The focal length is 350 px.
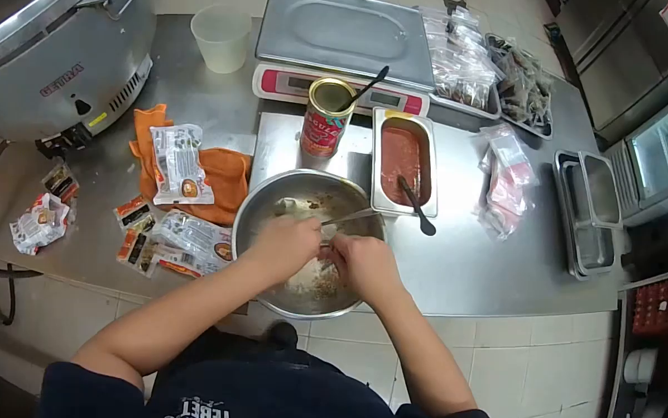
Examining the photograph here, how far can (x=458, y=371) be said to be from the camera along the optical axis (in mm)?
386

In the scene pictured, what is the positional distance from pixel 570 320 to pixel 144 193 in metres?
2.04

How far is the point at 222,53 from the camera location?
25.67 inches

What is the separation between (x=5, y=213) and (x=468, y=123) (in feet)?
3.41

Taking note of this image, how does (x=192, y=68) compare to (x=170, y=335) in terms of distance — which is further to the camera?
(x=192, y=68)

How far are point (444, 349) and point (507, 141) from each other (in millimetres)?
483

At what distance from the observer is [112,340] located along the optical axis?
28.8cm

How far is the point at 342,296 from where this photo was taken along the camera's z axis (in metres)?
0.53

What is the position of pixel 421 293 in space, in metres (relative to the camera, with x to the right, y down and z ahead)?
(0.165, 0.151, 0.608)

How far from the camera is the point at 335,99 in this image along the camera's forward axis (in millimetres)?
497

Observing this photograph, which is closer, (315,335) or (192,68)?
(192,68)

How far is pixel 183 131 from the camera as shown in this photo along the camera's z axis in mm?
565

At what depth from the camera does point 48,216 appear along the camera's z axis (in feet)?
1.53

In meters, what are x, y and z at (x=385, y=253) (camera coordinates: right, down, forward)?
(0.067, 0.056, 0.436)

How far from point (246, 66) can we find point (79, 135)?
392 millimetres

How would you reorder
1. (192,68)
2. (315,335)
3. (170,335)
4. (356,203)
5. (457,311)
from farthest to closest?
(315,335) > (192,68) > (457,311) > (356,203) > (170,335)

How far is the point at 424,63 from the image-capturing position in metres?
0.60

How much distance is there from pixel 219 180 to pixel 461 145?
506 mm

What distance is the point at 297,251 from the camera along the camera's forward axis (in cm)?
40.5

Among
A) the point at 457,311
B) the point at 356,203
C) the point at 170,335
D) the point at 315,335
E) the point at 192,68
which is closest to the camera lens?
the point at 170,335

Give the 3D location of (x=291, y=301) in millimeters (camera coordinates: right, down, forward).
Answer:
(-62, 140, 505)

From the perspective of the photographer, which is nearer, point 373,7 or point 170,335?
point 170,335

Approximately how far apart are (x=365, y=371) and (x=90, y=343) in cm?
94.6
